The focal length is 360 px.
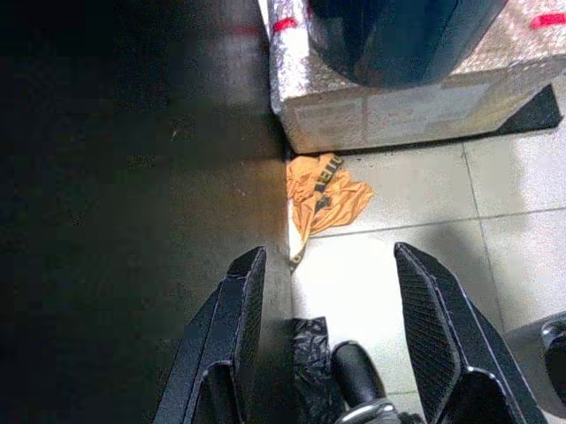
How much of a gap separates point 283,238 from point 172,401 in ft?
1.715

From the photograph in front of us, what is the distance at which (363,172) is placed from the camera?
707 millimetres

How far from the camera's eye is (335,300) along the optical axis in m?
0.660

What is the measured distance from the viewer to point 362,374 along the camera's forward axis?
0.584 metres

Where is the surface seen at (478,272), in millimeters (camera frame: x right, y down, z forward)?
(349, 116, 651)

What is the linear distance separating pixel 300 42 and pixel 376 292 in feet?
1.446

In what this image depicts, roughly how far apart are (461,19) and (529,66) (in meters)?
0.180

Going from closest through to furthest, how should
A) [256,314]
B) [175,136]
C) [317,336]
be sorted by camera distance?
[256,314] → [175,136] → [317,336]

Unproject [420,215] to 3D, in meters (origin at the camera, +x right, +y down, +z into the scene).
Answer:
(0.253, 0.011, 0.680)

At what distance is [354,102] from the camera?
19.80 inches

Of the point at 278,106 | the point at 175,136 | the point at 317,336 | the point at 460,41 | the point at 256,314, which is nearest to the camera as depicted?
the point at 256,314

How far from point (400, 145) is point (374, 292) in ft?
0.960

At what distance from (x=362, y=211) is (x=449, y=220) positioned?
16.3 cm

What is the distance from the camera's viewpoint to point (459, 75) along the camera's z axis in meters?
0.456

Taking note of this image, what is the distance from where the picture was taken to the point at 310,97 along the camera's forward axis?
1.574ft

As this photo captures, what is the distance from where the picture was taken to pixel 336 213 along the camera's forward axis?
0.675 m

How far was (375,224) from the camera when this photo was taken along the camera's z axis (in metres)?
0.684

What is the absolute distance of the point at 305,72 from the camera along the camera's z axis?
478 millimetres

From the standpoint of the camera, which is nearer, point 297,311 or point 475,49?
point 475,49

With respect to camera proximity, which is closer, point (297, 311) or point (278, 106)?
point (278, 106)

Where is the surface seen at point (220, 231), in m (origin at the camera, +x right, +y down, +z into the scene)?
(-0.046, 0.016, 0.249)

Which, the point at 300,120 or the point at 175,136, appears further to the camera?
the point at 300,120
